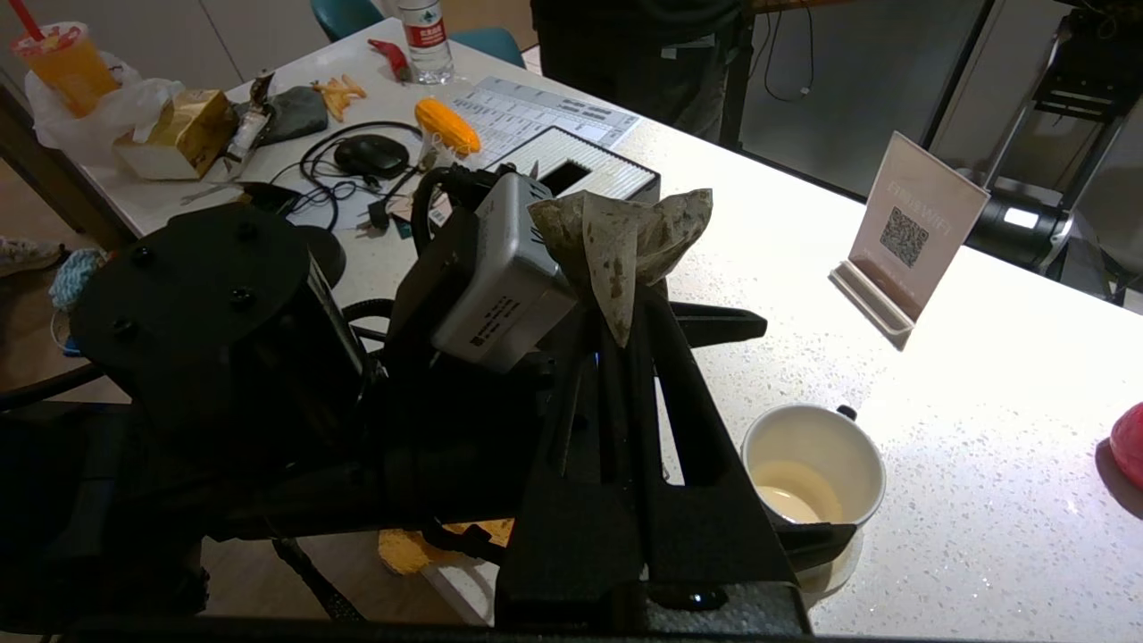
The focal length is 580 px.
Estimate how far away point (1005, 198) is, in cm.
117.4
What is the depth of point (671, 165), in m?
0.752
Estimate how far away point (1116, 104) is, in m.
1.103
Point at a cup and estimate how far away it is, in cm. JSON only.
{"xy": [61, 56], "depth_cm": 75.2}
